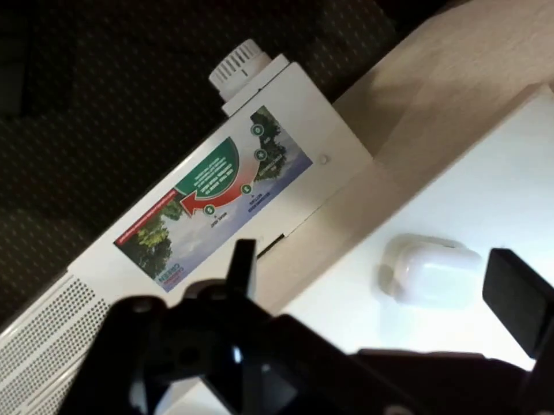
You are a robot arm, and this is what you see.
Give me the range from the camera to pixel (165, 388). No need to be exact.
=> 11 centimetres
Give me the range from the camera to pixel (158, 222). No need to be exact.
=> 43 centimetres
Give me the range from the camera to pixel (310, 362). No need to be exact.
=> 8 centimetres
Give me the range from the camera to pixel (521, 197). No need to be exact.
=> 27 centimetres
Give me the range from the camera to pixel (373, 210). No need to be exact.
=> 31 centimetres
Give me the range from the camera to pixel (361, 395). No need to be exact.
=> 7 centimetres
